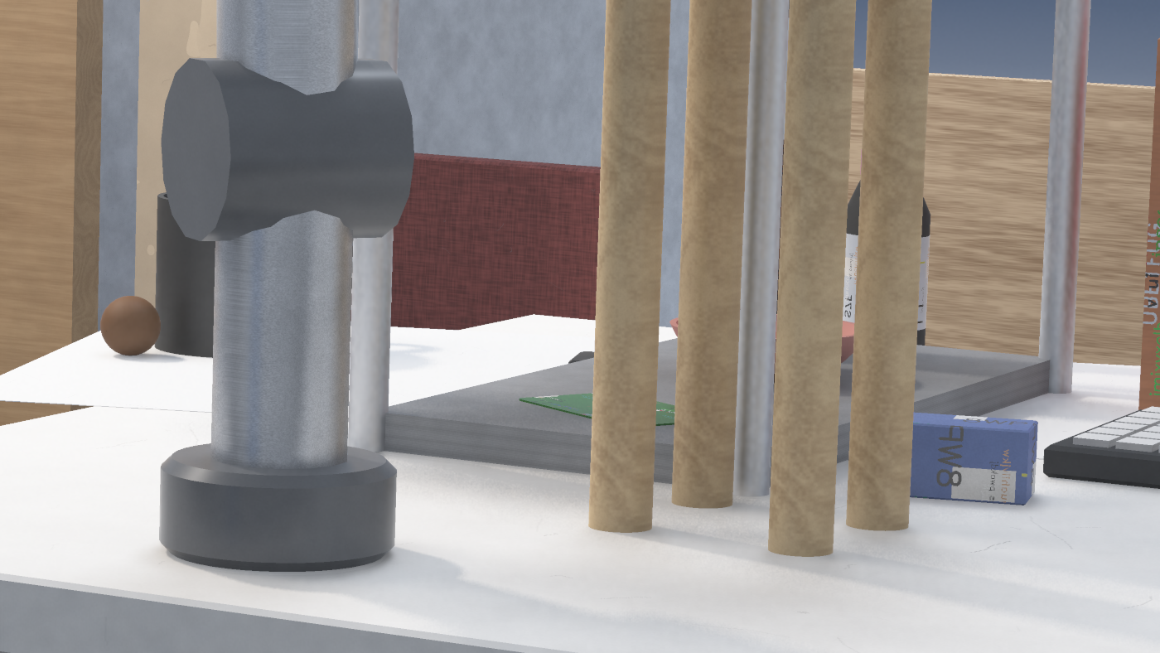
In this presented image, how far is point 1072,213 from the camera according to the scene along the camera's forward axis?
1896mm

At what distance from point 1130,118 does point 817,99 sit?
0.947 metres

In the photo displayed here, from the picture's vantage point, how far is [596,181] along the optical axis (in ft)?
16.609

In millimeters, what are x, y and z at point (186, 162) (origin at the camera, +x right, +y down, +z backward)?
(-142, -59, -1401)

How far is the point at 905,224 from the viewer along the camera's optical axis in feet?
4.916

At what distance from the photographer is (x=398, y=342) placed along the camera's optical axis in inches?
79.27

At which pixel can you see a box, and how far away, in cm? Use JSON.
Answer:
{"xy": [973, 458], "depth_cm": 158.4}

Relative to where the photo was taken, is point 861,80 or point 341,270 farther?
point 861,80

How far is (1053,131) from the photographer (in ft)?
6.215

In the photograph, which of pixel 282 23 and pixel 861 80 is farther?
pixel 861 80

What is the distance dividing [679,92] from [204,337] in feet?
18.361

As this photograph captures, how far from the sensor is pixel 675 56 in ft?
24.525

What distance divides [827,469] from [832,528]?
0.024 metres

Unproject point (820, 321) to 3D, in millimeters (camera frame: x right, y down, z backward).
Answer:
(90, -2, -1442)

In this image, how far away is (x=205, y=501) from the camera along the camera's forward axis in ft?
4.557

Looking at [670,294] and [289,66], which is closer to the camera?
[289,66]

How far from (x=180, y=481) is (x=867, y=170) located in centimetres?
29.9

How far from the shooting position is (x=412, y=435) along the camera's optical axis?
165.7cm
